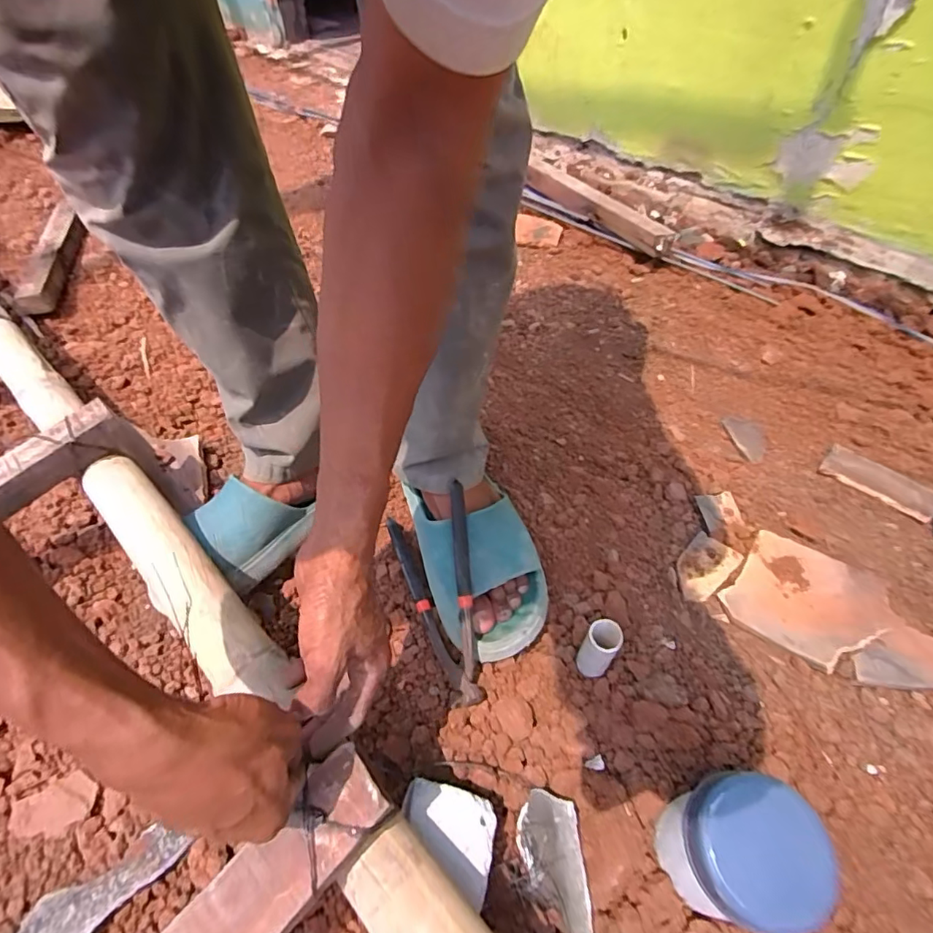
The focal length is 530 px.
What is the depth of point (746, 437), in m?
0.774
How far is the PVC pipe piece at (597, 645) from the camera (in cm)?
54.2
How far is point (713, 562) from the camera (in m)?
0.634
